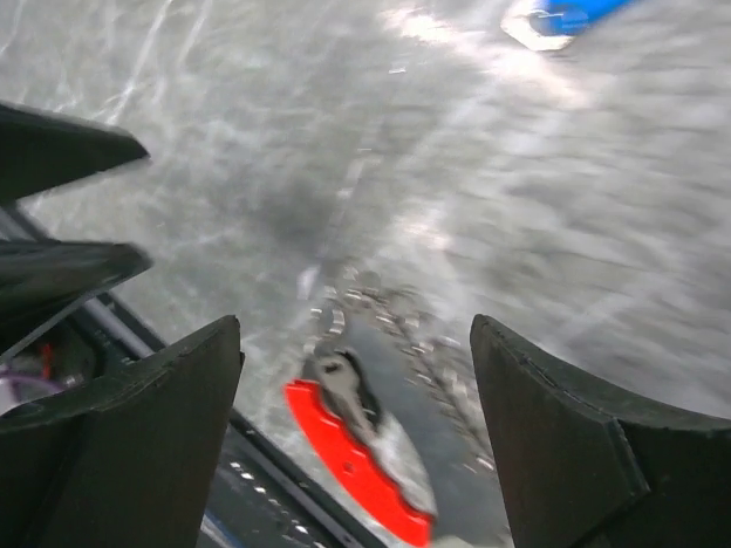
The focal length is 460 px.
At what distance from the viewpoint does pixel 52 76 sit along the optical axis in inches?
13.77

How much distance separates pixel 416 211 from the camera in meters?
0.22

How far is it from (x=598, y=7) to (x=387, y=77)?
92 millimetres

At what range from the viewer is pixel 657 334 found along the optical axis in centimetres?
18.2

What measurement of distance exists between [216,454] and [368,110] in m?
0.17

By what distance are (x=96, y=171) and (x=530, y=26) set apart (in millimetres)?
182

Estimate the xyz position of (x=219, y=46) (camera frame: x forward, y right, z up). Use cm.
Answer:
(26.4, -8.4, 13.2)

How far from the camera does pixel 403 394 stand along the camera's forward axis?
24.6 cm

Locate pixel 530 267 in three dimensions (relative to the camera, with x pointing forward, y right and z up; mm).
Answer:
(202, 72, 3)

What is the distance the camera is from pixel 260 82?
0.836ft

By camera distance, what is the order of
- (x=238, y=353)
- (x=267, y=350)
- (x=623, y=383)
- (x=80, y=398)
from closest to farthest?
(x=80, y=398) < (x=238, y=353) < (x=623, y=383) < (x=267, y=350)

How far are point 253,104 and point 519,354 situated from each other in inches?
8.48

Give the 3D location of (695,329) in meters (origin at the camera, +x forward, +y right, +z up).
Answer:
(0.175, 0.128, -0.022)

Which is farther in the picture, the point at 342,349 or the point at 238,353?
the point at 342,349

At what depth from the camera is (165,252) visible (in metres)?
0.32

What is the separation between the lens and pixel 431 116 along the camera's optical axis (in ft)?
0.69

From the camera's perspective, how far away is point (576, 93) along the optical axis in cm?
18.0

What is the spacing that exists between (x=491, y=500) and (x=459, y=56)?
21.4cm

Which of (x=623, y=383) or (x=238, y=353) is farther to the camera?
(x=623, y=383)

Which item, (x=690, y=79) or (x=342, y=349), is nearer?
(x=690, y=79)

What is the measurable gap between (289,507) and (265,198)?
0.20 meters

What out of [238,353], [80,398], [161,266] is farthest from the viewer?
[161,266]

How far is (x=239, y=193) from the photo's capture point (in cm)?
27.7
